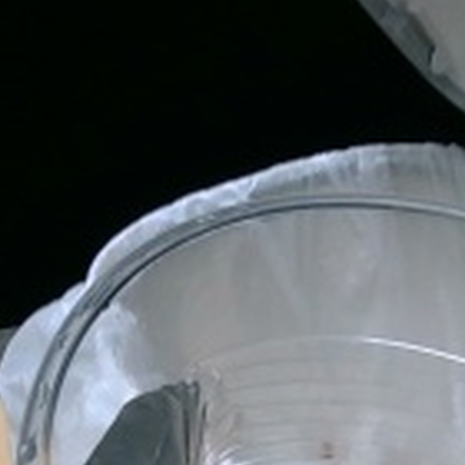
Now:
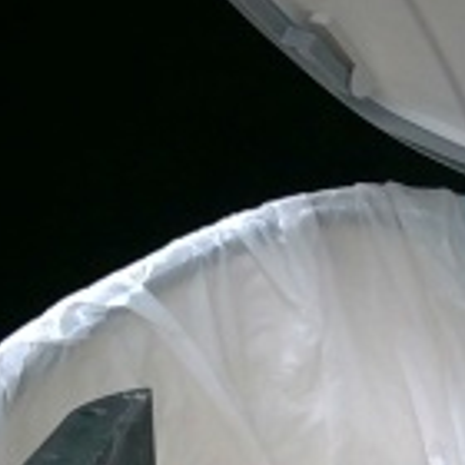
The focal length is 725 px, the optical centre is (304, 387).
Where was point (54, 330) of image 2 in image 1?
[180, 218]
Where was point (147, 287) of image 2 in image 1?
[251, 198]
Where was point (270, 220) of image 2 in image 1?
[352, 162]
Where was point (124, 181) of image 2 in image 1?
[232, 128]
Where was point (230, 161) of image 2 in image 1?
[334, 123]
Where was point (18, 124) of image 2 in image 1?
[145, 62]
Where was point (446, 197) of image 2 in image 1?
out of view
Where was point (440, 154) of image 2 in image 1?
out of view
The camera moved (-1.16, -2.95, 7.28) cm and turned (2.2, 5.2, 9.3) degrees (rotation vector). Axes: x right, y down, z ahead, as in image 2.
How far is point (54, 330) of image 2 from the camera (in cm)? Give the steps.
In image 1: (180, 218)
Lens distortion: small
Corrected for the turn = (180, 218) rotated by (-2.2, -5.2, -9.3) degrees = (88, 272)
Parallax in y = 272 - 330 = -58 px
Pixels from centre = 272 - 387 = -115 px
Depth = (focal length * move down - pixels from centre * move ahead) / parallax = (725 * (-2.95) - (-115) * 7.28) / (-58) = (-2138.75 - (-837.2)) / (-58) = -1301.55 / (-58) = 22.4 cm
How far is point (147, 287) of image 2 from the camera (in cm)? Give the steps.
In image 1: (251, 198)
Lens distortion: small
Corrected for the turn = (251, 198) rotated by (-2.2, -5.2, -9.3) degrees = (157, 242)
Parallax in y = 242 - 287 = -45 px
Pixels from centre = 242 - 387 = -145 px
Depth = (focal length * move down - pixels from centre * move ahead) / parallax = (725 * (-2.95) - (-145) * 7.28) / (-45) = (-2138.75 - (-1055.6)) / (-45) = -1083.15 / (-45) = 24.1 cm
